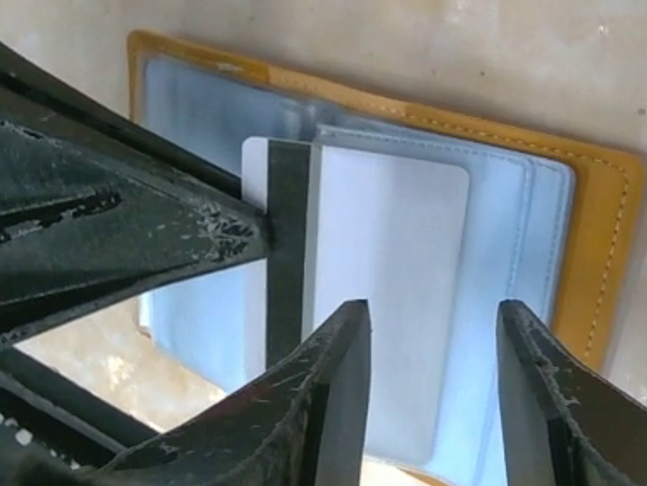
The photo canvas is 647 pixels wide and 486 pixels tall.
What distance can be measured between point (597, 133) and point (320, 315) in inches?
3.25

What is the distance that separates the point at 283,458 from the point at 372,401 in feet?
0.386

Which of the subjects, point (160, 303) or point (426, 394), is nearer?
point (426, 394)

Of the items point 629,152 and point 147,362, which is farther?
point 147,362

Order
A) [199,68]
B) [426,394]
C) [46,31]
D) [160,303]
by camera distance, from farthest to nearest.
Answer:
[46,31] > [160,303] > [199,68] > [426,394]

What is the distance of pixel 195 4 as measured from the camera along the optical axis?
0.222 m

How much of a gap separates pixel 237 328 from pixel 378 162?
0.074 meters

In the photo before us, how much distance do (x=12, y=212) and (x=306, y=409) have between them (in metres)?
0.104

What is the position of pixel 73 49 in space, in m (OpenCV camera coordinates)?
(-0.083, -0.066, 0.262)

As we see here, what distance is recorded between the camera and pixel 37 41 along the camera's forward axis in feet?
0.897

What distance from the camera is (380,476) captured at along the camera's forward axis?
21.8 cm

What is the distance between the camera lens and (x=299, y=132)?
19.6 centimetres

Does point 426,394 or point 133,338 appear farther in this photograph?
point 133,338

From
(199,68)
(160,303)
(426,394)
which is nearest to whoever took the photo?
(426,394)

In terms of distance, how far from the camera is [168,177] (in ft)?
0.559

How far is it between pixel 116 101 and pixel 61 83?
0.262 ft

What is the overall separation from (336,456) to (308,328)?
95mm

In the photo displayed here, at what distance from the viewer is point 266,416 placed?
0.089 metres

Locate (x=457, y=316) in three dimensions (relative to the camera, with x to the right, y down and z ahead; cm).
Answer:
(3.3, 1.8, 17.6)

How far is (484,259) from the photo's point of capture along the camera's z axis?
168mm

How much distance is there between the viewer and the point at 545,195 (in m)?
0.157

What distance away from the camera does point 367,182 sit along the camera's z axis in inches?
6.79

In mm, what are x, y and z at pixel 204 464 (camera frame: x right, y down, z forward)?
(-11, 21, 72)
